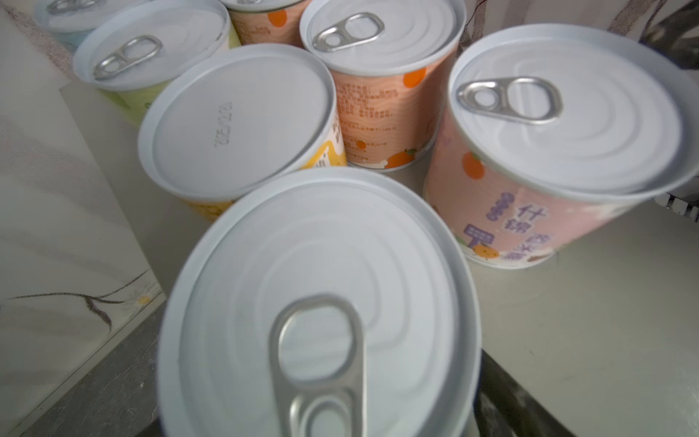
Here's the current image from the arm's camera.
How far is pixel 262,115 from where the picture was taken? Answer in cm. 9.3 cm
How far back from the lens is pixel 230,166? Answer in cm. 8.3 cm
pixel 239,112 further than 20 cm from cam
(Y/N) N
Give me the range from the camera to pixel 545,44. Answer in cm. 9.6 cm
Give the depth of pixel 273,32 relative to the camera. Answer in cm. 13.7 cm
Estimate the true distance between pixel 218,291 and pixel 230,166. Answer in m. 0.040 m
